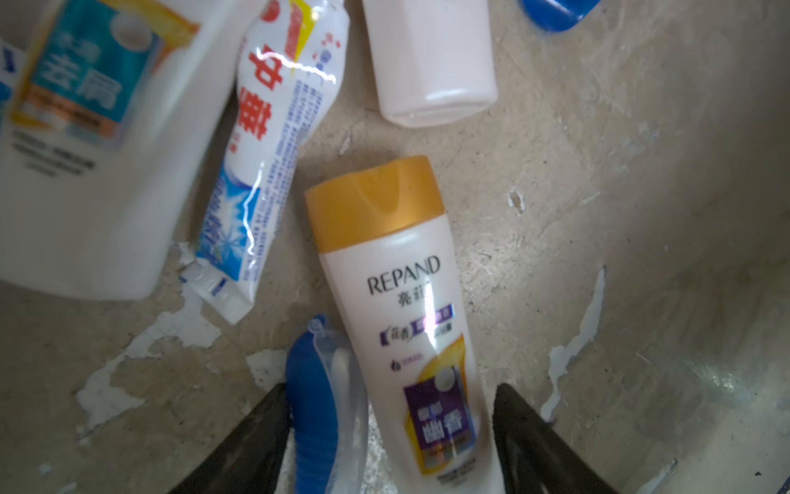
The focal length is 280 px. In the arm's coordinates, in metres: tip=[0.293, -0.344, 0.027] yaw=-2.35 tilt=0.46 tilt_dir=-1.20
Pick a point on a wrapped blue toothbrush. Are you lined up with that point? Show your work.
Wrapped blue toothbrush: at (310, 406)
Where the gripper would land: (393, 401)
Gap right in the picture ≈ -0.027 m
Gap up in the picture ≈ 0.004 m
Picture right, in the arm's axes = (cos(yaw), sin(yaw)) = (cos(-2.35), sin(-2.35)) = (-0.703, -0.711)
Picture up, in the arm's axes = (-sin(yaw), cos(yaw)) = (0.711, -0.703)
Move = gap right × picture right + gap up × picture up = -0.027 × (-0.703, -0.711) + 0.004 × (0.711, -0.703) = (0.022, 0.016) m
Target = tip + move = (0.293, -0.344) + (0.022, 0.016) = (0.315, -0.328) m
Length of the move = √(0.022² + 0.016²) = 0.027 m
Lined up (within 0.02 m)? 0.027 ≥ 0.02, so no
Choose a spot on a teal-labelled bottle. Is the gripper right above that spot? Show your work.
Teal-labelled bottle: at (86, 205)
Where the gripper would land: (393, 401)
Gap right in the picture ≈ -0.073 m
Gap up in the picture ≈ 0.061 m
Picture right, in the arm's axes = (cos(yaw), sin(yaw)) = (cos(-2.35), sin(-2.35)) = (-0.703, -0.711)
Picture up, in the arm's axes = (-sin(yaw), cos(yaw)) = (0.711, -0.703)
Move = gap right × picture right + gap up × picture up = -0.073 × (-0.703, -0.711) + 0.061 × (0.711, -0.703) = (0.095, 0.009) m
Target = tip + move = (0.293, -0.344) + (0.095, 0.009) = (0.388, -0.335) m
Length of the move = √(0.095² + 0.009²) = 0.095 m
Lined up (within 0.02 m)? 0.095 ≥ 0.02, so no
